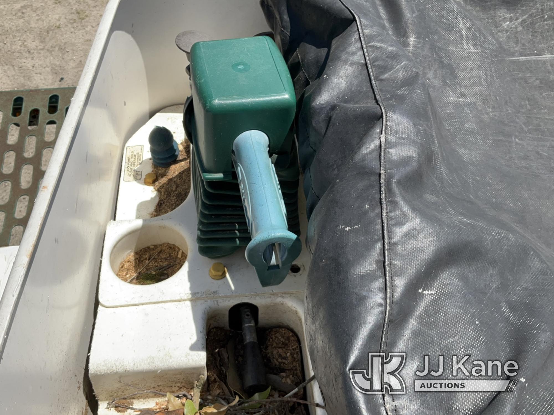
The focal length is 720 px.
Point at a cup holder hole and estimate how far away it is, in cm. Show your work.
Position in the image: (151, 264)
Edges: (116, 275), (186, 253)
Span in pixels = √((186 - 116)² + (275 - 253)²) = 73 px
Real span ≈ 9.7 cm
Depth = focal length · real span / span in pixels = 720 · 9.7 / 73 = 95.7 cm
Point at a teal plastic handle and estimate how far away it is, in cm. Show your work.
Position in the image: (264, 209)
Edges: (247, 131), (278, 282)
Span in pixels = √((278 - 247)² + (282 - 131)²) = 154 px
Real span ≈ 15.5 cm
Depth = focal length · real span / span in pixels = 720 · 15.5 / 154 = 72.5 cm
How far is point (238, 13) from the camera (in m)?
1.089
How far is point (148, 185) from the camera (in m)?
1.033
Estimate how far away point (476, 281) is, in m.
0.591
